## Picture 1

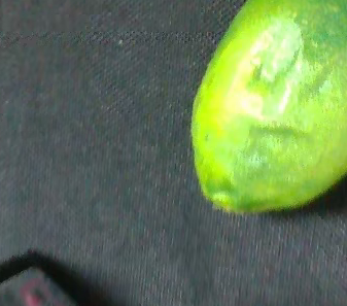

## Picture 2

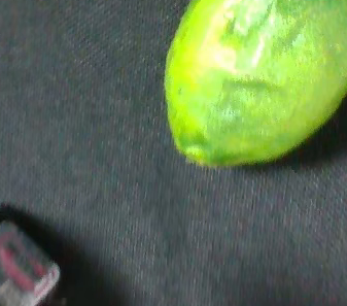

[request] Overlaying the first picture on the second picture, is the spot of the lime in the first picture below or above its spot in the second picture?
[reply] Below
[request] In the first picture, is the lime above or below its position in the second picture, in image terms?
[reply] Below
